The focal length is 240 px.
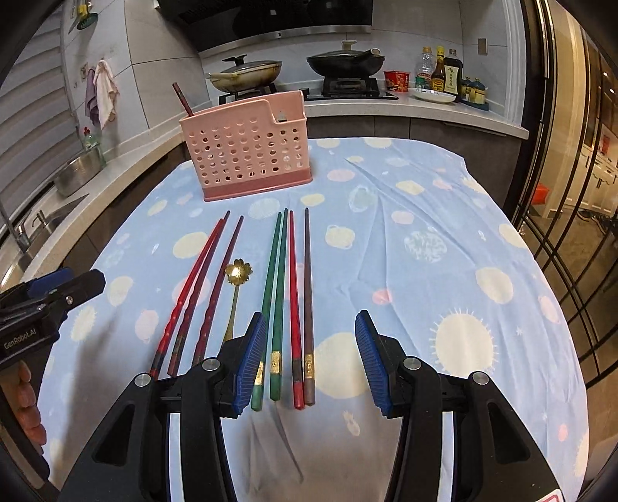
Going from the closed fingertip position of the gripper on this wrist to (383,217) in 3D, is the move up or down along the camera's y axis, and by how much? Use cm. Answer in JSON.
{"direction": "up", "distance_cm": 8.9}

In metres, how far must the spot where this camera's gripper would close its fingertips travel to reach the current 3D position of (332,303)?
0.081

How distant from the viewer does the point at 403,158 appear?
415 millimetres

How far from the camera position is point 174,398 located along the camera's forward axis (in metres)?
0.063

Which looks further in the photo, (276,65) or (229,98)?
(229,98)

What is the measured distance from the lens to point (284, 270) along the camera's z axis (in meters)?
0.242

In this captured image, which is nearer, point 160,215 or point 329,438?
point 329,438

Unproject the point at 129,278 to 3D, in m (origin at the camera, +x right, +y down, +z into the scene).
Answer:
(-0.244, 0.026, 0.255)

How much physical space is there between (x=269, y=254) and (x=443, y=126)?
74.7 centimetres

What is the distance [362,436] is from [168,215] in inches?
15.97

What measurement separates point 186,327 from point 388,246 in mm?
223

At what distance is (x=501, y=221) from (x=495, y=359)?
22.2 centimetres

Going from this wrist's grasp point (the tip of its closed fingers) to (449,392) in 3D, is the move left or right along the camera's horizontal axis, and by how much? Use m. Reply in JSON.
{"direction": "right", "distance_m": 0.047}

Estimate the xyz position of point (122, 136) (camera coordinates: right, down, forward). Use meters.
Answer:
(-0.780, -0.514, 0.661)

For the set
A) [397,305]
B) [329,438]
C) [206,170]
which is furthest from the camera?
[206,170]

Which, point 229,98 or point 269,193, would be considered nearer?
point 269,193

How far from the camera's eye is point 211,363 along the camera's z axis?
74 mm

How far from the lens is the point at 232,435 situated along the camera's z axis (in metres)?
0.133

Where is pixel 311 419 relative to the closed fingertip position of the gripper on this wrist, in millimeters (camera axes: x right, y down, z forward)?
(-1, 75, 12)

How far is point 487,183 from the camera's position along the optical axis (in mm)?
736

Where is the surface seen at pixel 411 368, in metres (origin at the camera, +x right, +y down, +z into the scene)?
(0.035, 0.038, 0.072)

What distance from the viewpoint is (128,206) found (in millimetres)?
496

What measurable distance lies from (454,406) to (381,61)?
3.443ft

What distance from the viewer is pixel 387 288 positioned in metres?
0.213

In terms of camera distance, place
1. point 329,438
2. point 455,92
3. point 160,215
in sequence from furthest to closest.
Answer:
point 455,92 > point 160,215 > point 329,438

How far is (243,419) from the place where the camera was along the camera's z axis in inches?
5.58

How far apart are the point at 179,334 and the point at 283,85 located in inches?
50.18
